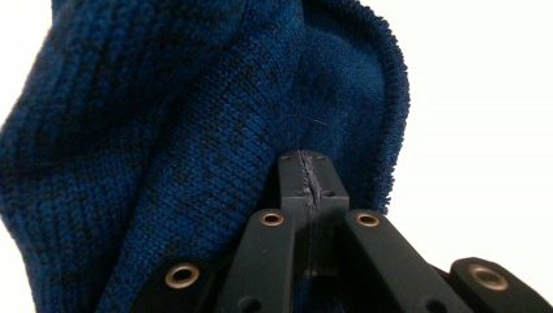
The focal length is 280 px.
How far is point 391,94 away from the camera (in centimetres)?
11.7

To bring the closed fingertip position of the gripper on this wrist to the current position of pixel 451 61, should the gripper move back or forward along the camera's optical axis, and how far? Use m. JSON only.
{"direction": "forward", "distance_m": 0.038}

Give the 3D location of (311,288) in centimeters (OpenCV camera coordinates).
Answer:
(1.1, 4.0, 8.6)

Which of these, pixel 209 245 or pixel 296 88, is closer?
pixel 209 245

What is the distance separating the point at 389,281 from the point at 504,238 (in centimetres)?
12.4

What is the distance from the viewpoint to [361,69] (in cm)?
12.3

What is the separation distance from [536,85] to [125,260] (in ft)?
0.699

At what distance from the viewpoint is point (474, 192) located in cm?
13.9

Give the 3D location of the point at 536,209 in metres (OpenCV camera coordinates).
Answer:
(0.130, 0.026, 0.141)

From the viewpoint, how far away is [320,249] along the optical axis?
82mm

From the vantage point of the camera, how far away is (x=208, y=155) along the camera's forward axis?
0.080 metres

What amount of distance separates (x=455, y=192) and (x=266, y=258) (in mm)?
120

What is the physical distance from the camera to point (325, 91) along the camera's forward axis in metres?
0.121

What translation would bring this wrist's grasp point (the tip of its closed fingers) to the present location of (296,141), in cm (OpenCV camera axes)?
(-0.1, -1.4, 0.7)

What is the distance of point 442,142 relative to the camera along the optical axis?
0.142 meters

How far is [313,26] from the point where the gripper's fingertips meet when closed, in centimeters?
6.7

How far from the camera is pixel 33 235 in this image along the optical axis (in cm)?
6.8

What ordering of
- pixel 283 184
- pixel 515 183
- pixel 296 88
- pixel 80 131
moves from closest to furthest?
pixel 80 131
pixel 283 184
pixel 296 88
pixel 515 183

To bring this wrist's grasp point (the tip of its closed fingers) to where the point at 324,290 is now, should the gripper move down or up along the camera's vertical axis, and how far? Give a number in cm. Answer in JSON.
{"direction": "down", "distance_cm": 3.3}

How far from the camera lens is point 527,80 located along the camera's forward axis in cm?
15.6

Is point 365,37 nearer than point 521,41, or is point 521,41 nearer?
point 365,37

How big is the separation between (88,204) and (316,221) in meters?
0.062

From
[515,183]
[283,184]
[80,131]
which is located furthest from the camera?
[515,183]

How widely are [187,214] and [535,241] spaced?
0.164 meters

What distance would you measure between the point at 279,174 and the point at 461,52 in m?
0.132

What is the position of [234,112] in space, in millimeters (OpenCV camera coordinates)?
(-12, -13, 81)
